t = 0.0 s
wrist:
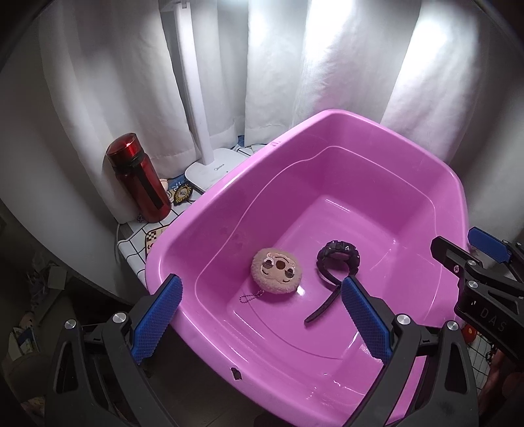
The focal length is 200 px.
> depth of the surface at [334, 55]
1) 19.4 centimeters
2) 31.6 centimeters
1
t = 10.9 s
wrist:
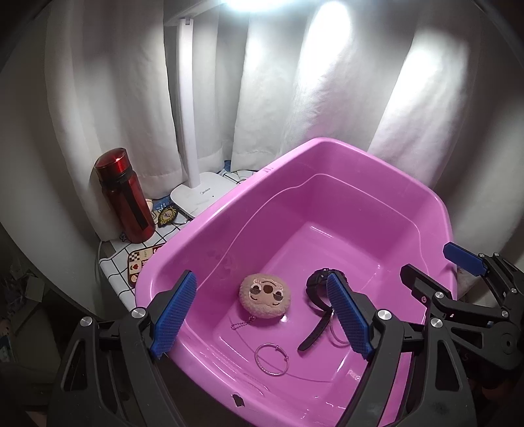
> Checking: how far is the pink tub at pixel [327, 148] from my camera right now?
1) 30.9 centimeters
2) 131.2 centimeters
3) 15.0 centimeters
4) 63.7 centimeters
1
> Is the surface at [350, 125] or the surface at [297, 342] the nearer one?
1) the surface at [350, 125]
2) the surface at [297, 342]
2
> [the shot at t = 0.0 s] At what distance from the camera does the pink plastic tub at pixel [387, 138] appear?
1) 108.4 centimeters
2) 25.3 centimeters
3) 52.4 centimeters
2
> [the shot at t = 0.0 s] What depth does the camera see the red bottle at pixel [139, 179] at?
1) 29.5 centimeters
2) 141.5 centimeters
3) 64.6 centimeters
1
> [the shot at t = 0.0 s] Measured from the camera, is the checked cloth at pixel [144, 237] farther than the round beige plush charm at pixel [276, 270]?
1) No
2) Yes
2
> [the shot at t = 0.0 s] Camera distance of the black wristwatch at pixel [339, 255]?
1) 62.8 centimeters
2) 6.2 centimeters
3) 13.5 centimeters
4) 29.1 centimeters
4
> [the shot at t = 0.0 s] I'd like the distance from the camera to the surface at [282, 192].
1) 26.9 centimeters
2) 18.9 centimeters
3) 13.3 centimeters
1
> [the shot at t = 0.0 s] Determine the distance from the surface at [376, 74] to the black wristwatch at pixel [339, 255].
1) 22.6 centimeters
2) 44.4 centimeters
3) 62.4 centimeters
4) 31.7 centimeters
4
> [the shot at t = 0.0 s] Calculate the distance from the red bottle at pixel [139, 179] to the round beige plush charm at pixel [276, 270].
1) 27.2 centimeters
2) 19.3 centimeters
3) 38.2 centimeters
1
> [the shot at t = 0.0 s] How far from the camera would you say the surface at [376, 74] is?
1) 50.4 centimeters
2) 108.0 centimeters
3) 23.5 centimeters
3
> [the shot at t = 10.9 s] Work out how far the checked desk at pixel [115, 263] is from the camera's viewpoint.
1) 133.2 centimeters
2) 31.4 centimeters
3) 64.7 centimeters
2
